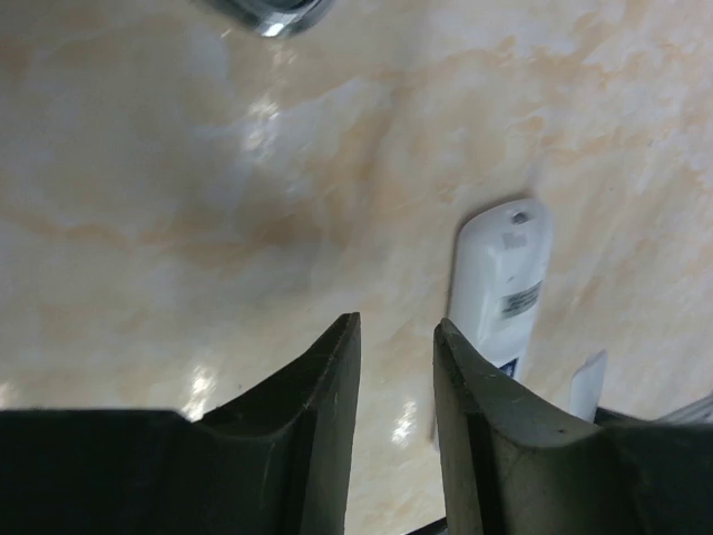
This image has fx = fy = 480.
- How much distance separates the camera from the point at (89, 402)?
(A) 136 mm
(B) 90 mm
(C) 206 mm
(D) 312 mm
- (A) 136 mm
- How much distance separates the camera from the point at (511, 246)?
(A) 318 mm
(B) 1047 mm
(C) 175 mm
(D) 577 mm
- (C) 175 mm
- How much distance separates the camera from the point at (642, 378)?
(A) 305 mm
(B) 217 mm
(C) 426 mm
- (C) 426 mm
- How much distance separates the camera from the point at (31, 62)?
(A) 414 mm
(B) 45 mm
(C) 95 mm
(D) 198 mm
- (C) 95 mm
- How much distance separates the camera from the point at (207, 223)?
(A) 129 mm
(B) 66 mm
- (A) 129 mm
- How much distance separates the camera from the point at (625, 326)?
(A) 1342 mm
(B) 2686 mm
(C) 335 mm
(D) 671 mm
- (C) 335 mm
